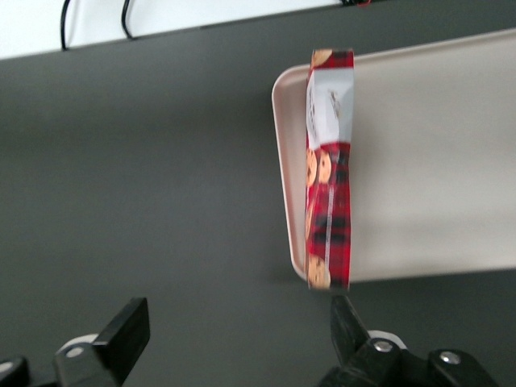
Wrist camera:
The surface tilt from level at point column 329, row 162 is 28°.
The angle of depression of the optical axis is 82°.
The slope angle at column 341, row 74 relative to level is 24°.
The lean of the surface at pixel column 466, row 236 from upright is 90°.
